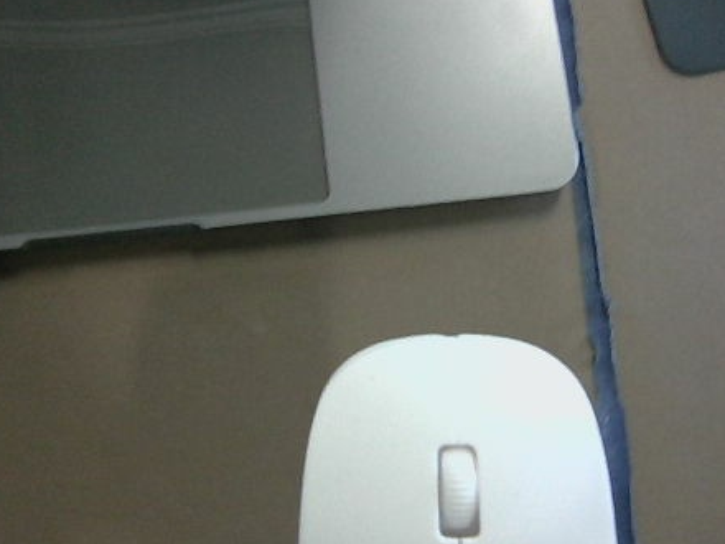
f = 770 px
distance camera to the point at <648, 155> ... 10.4 inches
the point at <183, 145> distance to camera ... 10.0 inches
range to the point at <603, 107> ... 10.5 inches
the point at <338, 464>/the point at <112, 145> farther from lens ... the point at <112, 145>
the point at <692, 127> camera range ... 10.5 inches
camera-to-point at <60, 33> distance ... 10.1 inches
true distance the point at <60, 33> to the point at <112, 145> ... 1.7 inches
